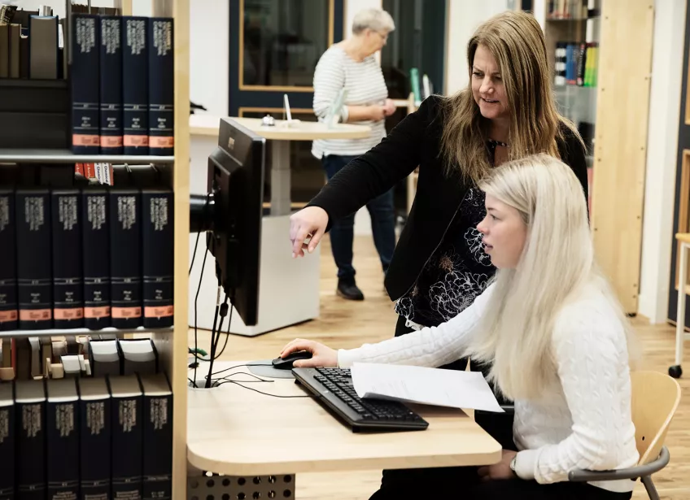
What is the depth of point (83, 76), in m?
2.955
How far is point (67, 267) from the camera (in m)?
3.005
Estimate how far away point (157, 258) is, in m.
3.029
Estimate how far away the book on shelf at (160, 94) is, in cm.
296.8
